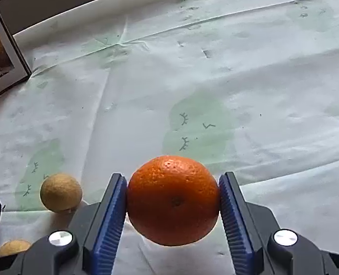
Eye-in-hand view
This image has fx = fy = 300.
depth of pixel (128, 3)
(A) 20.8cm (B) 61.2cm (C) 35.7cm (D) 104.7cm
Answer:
C
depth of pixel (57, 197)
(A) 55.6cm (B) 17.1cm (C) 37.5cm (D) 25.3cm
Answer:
B
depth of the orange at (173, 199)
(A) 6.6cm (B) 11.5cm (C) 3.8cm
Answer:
B
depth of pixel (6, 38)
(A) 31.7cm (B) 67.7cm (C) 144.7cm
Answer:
A
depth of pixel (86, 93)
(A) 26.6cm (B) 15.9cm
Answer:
A
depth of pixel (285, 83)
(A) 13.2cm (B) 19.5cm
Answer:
B
